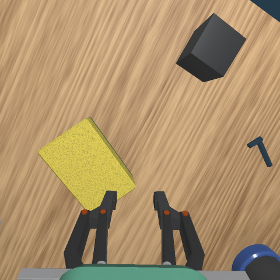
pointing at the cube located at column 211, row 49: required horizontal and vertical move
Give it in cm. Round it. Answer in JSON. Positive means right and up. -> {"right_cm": 9, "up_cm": 14}
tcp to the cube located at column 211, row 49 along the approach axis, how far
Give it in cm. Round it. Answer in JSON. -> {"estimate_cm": 8}
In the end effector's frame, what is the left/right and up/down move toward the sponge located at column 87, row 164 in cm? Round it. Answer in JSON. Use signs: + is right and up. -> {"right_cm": -6, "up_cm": 1}
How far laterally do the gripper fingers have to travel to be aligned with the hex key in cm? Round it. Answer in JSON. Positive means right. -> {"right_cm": 20}
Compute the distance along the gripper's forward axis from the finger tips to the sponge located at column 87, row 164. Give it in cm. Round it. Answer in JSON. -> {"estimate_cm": 5}
